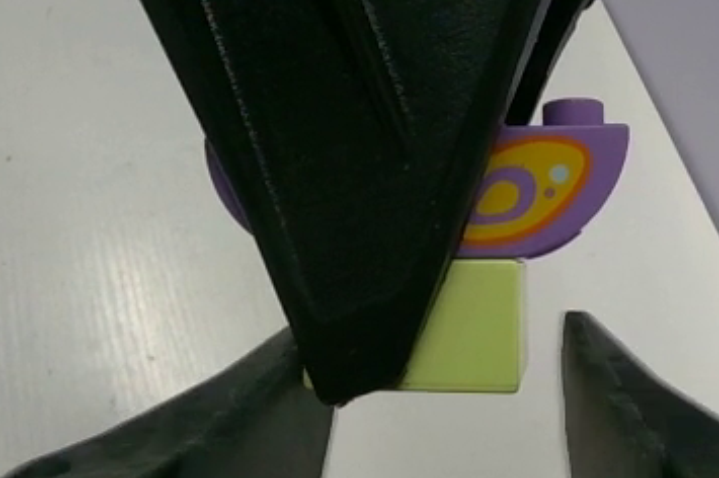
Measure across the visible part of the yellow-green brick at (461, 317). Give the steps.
Real size ≈ 1.9 cm
Endpoints: (460, 391), (463, 259)
Size in pixels = √((463 − 460)² + (391 − 259)²) = 132 px
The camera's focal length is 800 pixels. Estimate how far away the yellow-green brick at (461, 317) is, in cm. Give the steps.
Depth = focal length × real size / size in pixels = 800 × 1.9 / 132 = 11.5 cm
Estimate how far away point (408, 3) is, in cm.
10.4
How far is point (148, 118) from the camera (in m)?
0.484
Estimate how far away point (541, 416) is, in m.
0.493
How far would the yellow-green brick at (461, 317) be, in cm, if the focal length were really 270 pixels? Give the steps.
Depth = focal length × real size / size in pixels = 270 × 1.9 / 132 = 3.9 cm
